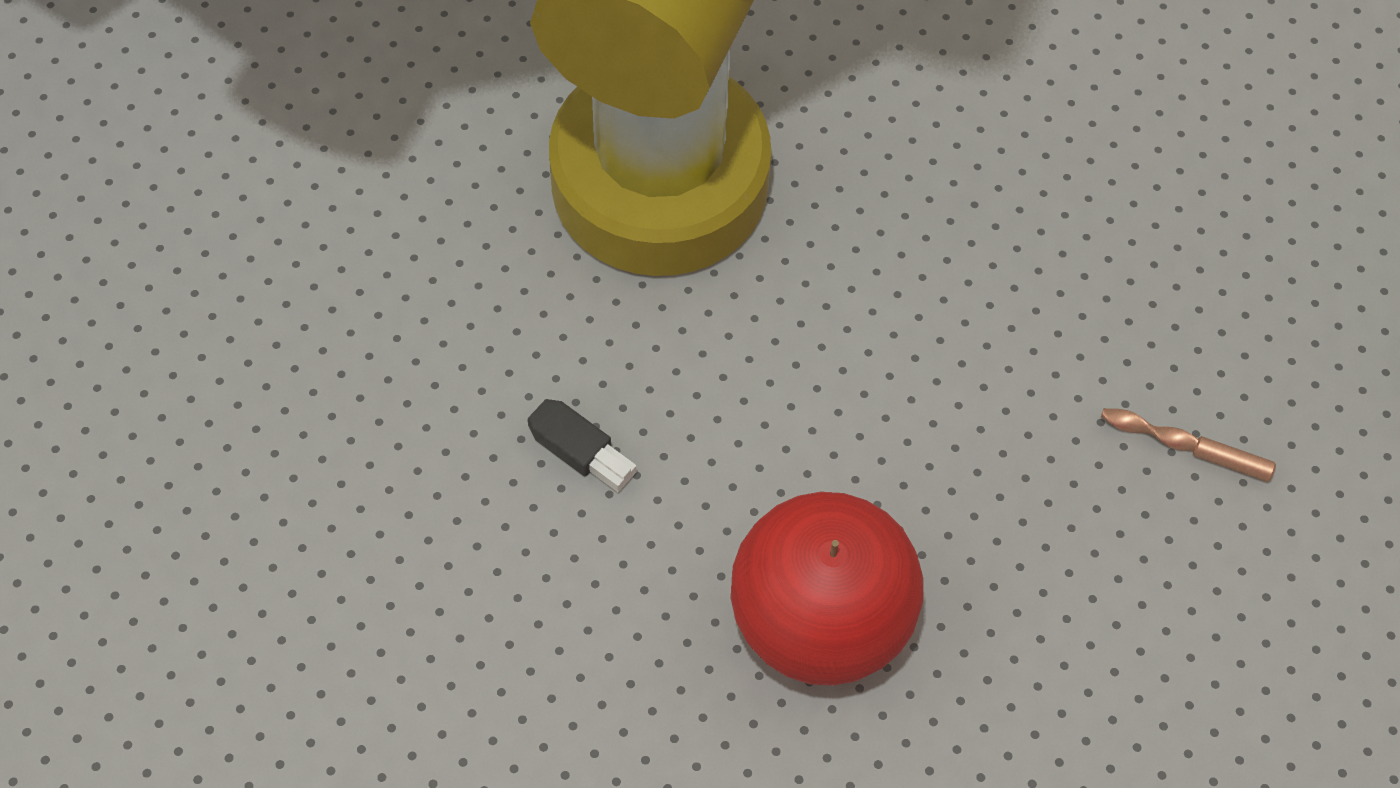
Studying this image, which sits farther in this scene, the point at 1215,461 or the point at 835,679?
the point at 1215,461

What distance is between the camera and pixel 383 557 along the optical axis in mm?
856

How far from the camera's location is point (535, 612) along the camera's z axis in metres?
0.847

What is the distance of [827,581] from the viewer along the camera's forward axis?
78.4 cm

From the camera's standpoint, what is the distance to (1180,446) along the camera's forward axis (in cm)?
87.9

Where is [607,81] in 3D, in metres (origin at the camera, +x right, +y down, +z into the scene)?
(-0.034, -0.116, 0.807)

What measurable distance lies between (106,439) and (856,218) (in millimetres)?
325

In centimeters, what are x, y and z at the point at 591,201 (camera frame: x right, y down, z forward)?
(-4.4, -7.9, 89.0)

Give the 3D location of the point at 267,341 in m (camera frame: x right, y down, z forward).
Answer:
(-0.179, -0.022, 0.898)

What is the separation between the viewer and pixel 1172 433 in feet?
2.886

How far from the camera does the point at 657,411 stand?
0.887 m

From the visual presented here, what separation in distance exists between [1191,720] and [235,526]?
38.0 centimetres

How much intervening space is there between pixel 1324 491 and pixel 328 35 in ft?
1.546

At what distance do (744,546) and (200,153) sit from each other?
31.1cm

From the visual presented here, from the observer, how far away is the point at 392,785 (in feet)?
2.672

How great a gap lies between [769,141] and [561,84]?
4.22 inches

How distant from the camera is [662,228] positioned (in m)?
0.885

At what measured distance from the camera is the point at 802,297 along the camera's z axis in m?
0.912

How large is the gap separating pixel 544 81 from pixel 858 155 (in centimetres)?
14.2
